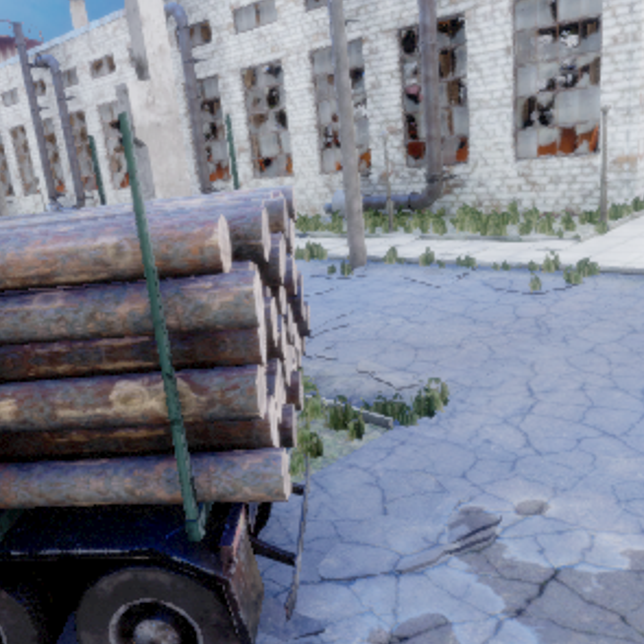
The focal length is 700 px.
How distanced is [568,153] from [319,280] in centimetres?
1306

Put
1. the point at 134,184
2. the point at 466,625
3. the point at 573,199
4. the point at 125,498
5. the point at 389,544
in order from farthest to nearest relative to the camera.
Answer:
the point at 573,199 > the point at 389,544 > the point at 466,625 > the point at 125,498 > the point at 134,184

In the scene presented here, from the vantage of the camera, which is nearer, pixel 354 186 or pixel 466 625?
pixel 466 625

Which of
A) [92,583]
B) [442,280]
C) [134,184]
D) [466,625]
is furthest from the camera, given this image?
[442,280]

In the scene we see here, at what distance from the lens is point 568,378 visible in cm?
1084

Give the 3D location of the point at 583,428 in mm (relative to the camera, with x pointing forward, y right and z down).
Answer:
(9203, 3132, 1357)

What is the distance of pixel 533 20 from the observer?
138ft

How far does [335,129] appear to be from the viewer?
53.2 m

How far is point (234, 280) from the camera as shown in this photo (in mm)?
3962

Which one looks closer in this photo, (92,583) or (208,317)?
(208,317)

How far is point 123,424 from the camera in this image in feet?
13.7

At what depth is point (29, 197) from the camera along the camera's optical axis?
5200 cm

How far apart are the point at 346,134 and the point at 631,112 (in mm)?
9521

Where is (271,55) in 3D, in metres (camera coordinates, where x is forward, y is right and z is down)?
(31.90, -2.54, -11.84)

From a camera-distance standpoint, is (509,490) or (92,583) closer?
(92,583)

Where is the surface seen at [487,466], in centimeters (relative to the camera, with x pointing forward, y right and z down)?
(844, 184, 170)

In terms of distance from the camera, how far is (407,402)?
1046cm

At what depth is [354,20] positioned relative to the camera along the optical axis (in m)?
28.3

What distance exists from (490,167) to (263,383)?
23.7 metres

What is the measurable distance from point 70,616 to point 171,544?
2.23m

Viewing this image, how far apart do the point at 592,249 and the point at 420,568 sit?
1432 centimetres

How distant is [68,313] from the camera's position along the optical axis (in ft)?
13.1

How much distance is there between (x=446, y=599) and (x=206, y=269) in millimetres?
3917
